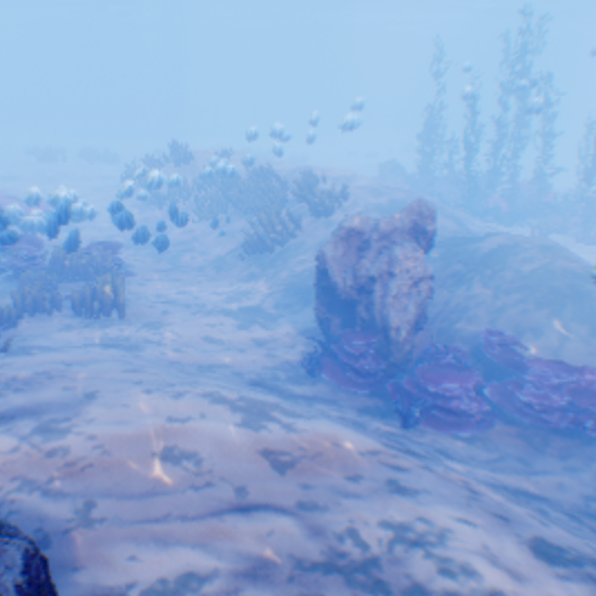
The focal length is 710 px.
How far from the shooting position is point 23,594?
309 centimetres

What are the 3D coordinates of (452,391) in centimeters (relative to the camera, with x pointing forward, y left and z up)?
(1075, -209, -132)

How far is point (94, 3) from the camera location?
2762 inches

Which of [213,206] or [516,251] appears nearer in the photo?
[516,251]

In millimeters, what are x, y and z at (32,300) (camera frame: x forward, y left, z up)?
(14248, 5604, -41)

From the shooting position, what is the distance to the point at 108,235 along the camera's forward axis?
22257mm

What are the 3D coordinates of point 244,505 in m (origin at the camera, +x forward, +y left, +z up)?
(5.52, 0.45, -1.58)

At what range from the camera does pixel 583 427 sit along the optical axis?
10.2 m

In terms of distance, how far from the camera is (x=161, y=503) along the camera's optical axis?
17.8 ft

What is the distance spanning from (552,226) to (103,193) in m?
17.3

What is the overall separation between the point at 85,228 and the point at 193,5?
55941 mm

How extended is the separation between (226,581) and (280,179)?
18.2 metres

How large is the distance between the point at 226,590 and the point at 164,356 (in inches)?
309

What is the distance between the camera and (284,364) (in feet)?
41.8

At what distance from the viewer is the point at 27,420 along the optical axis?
6830 millimetres

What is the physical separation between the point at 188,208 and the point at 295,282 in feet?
29.6

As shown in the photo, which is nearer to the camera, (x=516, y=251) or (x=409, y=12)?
(x=516, y=251)

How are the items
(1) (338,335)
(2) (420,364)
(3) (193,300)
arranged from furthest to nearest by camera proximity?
(3) (193,300) → (1) (338,335) → (2) (420,364)

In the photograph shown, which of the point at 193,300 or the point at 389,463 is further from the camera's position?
the point at 193,300

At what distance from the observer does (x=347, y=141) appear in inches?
2703

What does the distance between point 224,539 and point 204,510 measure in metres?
0.36

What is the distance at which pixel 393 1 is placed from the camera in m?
66.7

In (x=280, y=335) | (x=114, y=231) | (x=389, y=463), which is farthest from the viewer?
(x=114, y=231)
